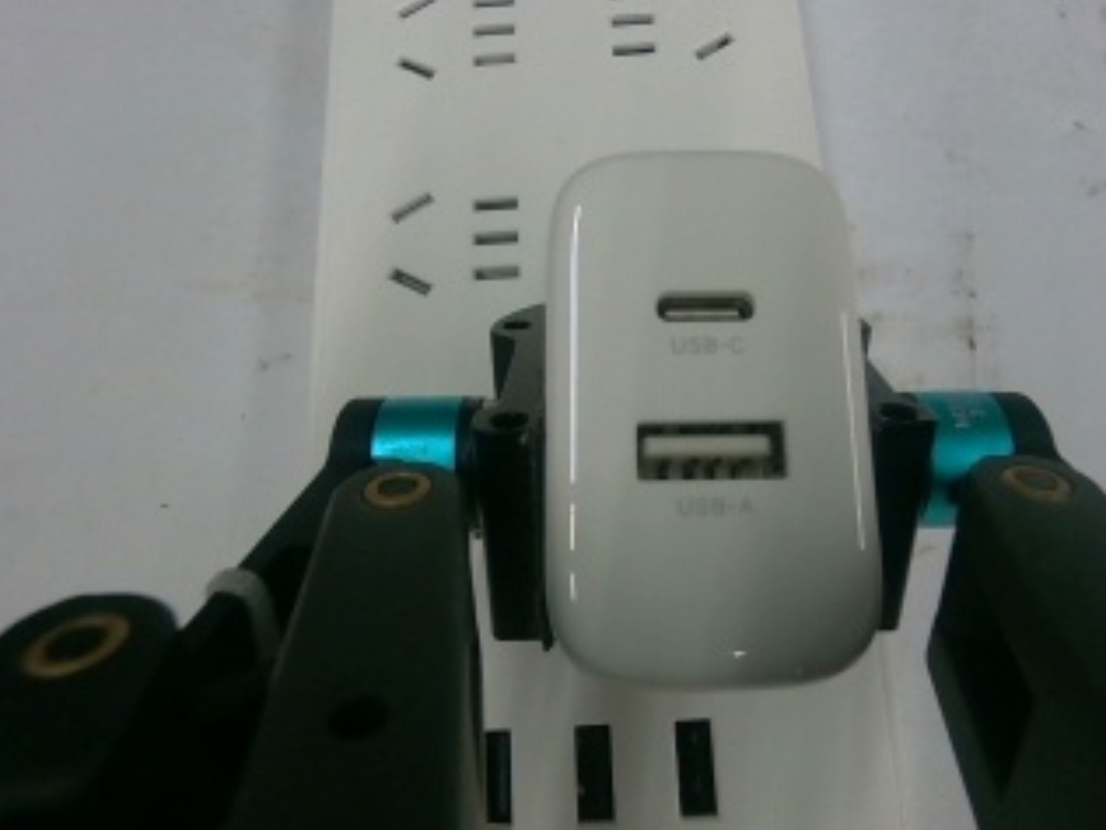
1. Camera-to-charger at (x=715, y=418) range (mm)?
77 mm
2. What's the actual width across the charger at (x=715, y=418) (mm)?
32 mm
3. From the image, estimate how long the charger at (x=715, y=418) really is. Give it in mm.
56 mm
